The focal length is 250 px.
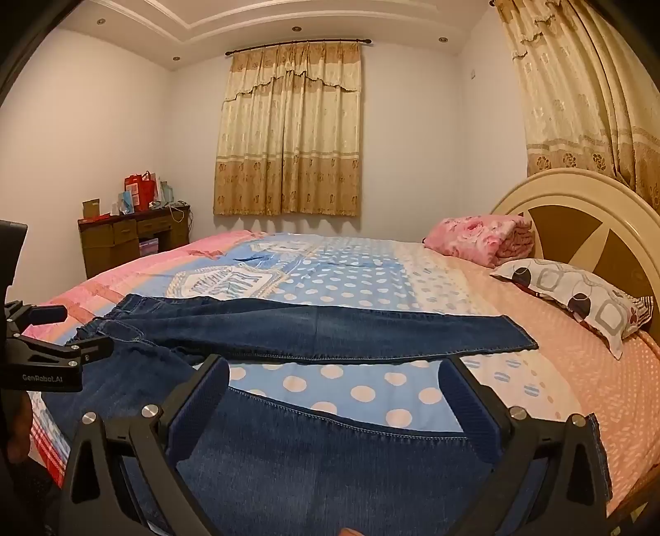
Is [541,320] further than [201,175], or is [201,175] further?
[201,175]

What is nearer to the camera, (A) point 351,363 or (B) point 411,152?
(A) point 351,363

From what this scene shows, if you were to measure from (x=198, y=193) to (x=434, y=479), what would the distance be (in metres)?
2.963

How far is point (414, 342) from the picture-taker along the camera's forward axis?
418 millimetres

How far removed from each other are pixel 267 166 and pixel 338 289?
6.721ft

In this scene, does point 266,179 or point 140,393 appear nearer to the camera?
point 140,393

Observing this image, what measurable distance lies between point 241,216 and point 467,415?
268.1 centimetres

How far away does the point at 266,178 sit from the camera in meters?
2.260

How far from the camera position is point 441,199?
2.224 m

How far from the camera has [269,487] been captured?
0.167 metres

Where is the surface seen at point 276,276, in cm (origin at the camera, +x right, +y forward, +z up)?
(-16.2, 73.5, 2.0)

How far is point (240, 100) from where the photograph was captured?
6.612 feet

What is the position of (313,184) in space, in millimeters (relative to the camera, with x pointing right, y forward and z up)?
(-164, 2261, 937)

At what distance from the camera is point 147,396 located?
247 millimetres

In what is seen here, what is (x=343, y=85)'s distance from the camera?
1921 mm

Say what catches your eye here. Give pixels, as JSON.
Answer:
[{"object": "patterned pillow", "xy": [578, 296]}, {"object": "headboard", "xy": [578, 214]}, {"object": "curtained window", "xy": [289, 132]}]

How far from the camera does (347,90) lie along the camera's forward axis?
6.371 feet

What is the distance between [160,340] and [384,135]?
2.455 meters
